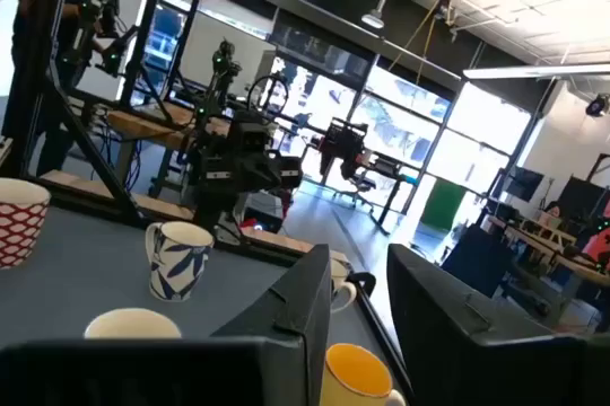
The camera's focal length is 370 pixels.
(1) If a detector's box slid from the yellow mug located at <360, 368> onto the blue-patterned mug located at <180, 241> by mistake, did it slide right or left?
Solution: left
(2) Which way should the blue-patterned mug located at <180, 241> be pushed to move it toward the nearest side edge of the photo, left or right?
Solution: left
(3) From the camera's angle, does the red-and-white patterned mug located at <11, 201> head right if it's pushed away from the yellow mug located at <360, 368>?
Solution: no
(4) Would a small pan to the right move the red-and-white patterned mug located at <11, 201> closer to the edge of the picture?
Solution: yes
